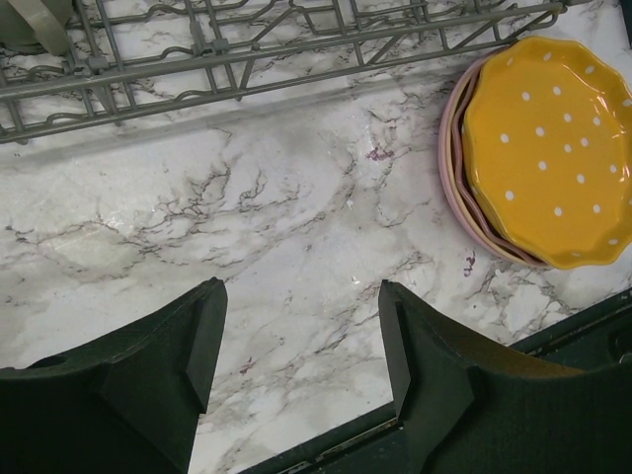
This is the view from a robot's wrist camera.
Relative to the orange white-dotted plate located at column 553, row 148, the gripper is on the left.
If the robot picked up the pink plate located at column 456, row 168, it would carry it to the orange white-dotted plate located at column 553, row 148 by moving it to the right in the frame.
